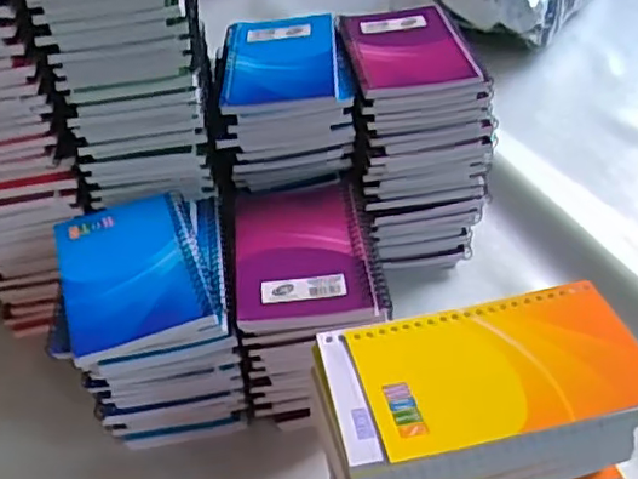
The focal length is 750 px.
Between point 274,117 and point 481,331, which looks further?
point 274,117

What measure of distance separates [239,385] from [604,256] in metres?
0.319

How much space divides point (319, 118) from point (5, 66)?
20.5cm

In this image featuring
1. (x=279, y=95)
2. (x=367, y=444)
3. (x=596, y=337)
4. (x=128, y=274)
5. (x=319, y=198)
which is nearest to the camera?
(x=367, y=444)

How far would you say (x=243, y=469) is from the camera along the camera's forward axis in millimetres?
475

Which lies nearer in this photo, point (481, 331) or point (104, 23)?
point (481, 331)

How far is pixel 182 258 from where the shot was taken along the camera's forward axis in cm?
46.2

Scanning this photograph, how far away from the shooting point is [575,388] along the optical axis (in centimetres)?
33.0

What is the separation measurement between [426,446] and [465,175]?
0.295 m

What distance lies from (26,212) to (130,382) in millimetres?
165

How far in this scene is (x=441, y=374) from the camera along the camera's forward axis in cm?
34.5

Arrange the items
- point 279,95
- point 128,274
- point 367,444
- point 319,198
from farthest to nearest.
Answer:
point 319,198
point 279,95
point 128,274
point 367,444

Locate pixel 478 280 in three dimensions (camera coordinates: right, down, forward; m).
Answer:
(0.131, 0.034, 0.612)

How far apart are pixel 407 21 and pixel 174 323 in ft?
1.057

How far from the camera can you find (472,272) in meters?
0.621

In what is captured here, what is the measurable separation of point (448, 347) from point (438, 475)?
0.066 metres

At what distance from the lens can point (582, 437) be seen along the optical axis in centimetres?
32.4

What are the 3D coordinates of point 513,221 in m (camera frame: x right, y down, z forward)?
(0.174, -0.016, 0.669)

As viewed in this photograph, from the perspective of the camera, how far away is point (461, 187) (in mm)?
575

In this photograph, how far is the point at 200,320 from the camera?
16.67 inches

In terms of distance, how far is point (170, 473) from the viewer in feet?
1.572

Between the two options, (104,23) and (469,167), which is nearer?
(104,23)

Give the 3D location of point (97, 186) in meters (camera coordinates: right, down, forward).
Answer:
(-0.158, -0.038, 0.533)
